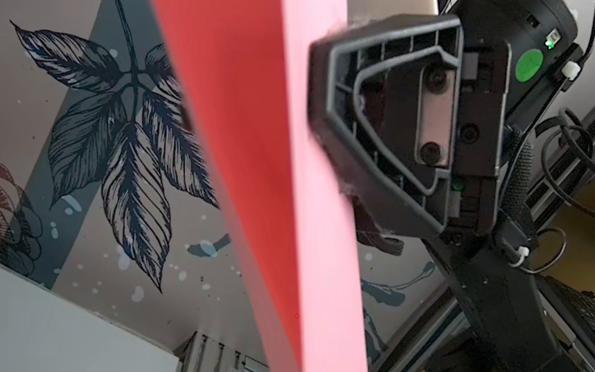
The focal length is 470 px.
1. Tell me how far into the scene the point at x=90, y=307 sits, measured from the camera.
0.727 m
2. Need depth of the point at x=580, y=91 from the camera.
0.611 m
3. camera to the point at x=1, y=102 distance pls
0.609 m
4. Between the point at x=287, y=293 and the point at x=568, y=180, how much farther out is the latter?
0.527 m
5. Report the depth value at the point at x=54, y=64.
0.593 m
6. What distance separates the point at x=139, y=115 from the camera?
0.618 m
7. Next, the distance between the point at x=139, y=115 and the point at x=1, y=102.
0.172 m
